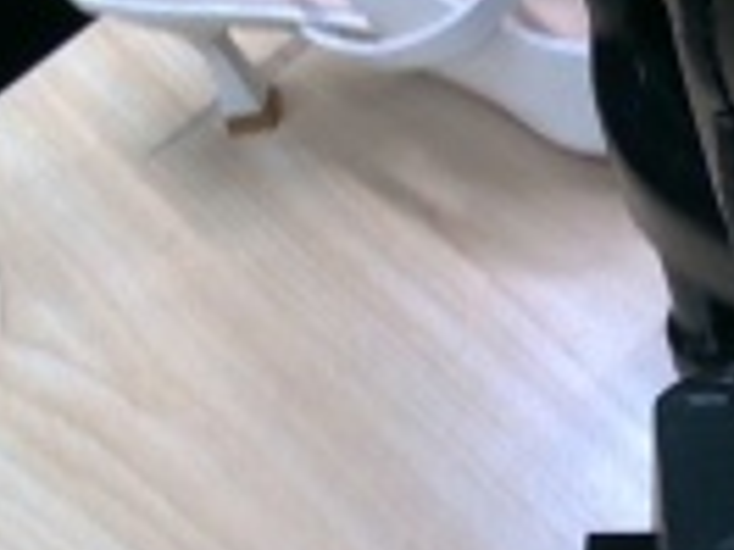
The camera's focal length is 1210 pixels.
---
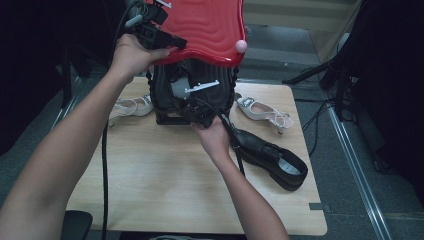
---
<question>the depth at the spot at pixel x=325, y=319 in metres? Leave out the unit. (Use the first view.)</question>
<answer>0.338</answer>
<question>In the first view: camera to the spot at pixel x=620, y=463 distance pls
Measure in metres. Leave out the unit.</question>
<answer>0.278</answer>
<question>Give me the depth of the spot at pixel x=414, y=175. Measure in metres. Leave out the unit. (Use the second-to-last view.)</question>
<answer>0.357</answer>
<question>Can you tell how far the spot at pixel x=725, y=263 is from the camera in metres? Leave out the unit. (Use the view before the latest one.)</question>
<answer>0.175</answer>
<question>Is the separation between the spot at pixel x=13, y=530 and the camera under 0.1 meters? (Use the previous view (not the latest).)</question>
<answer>No.</answer>
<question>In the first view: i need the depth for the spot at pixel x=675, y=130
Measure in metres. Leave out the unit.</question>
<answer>0.185</answer>
